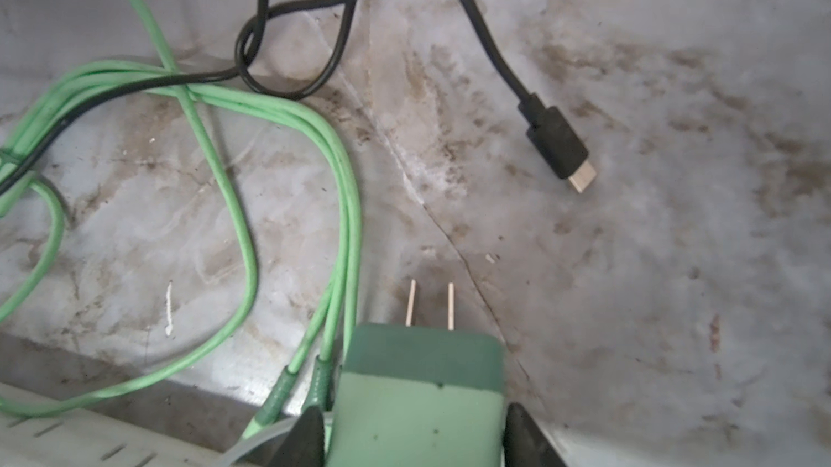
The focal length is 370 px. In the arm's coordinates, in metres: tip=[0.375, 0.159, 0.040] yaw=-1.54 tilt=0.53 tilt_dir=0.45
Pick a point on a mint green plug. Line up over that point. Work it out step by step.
Mint green plug: pixel (411, 446)
Going straight down, the gripper lands at: (416, 425)
Error right in the picture ~ 0.002 m
Error up in the picture ~ 0.002 m
Picture right, in the arm's axes = (cos(yaw), sin(yaw)) = (cos(-1.54), sin(-1.54)) = (0.031, -1.000)
Picture up, in the arm's axes = (-sin(yaw), cos(yaw)) = (1.000, 0.031)
Move = error right * picture right + error up * picture up = 0.002 * (0.031, -1.000) + 0.002 * (1.000, 0.031) = (0.002, -0.002) m
New position = tip + move = (0.375, 0.159) + (0.002, -0.002) = (0.377, 0.157) m
Distance to move = sqrt(0.002**2 + (-0.002)**2) = 0.003 m
Lined up before the move (within 0.02 m)? 0.003 < 0.02, so yes
